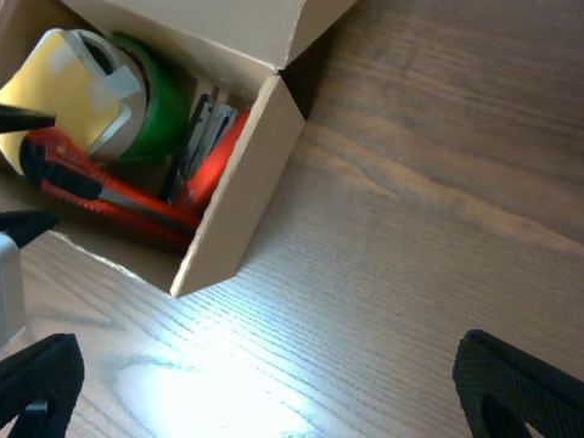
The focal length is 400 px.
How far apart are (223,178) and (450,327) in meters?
0.190

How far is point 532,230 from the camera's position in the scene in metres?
0.273

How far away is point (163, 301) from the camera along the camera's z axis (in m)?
0.318

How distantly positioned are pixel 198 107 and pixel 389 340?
22.6 cm

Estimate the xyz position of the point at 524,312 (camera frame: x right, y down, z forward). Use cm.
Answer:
(15.5, 6.2, 27.3)

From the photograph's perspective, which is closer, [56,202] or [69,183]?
[69,183]

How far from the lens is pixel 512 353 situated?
0.265ft

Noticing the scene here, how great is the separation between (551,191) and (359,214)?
0.411 feet

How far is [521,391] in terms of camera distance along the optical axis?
73mm

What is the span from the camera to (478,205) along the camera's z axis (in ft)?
0.915

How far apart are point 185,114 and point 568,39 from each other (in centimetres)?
27.1

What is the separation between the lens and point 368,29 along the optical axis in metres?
0.294

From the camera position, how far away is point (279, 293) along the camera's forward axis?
0.302m

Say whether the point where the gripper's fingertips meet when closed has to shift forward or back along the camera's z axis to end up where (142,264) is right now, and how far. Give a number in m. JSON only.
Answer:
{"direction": "forward", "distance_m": 0.144}

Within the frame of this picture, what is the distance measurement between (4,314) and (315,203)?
0.696 ft

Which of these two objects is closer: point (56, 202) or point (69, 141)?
point (69, 141)

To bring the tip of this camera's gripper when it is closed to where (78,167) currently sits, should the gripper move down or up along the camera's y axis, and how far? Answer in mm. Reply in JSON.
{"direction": "up", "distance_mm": 66}

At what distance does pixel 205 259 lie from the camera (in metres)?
0.225

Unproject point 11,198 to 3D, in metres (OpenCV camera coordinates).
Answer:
(-0.182, -0.013, 0.242)

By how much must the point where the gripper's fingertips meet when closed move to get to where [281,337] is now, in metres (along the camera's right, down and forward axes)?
(-0.002, 0.056, 0.206)

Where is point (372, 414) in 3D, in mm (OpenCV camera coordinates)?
(58, 141, 288)

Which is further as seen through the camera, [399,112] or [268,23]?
[399,112]

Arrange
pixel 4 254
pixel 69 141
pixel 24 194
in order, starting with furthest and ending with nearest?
pixel 24 194
pixel 69 141
pixel 4 254

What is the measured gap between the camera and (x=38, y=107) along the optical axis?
223mm

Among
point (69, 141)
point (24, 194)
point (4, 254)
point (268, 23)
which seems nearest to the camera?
point (4, 254)

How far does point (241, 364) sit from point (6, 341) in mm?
199

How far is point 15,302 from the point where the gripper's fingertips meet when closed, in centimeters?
9.6
